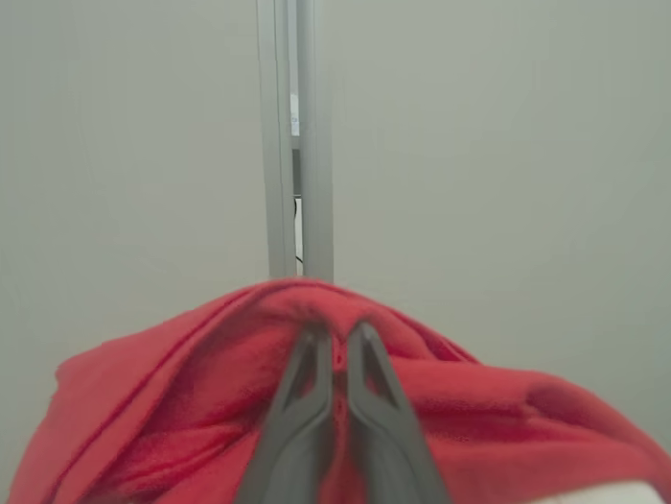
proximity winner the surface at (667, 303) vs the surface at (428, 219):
The surface at (428, 219).
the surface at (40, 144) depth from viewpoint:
46.1 centimeters.
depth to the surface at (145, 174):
48.7 centimeters.
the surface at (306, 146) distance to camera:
53.6 centimeters.
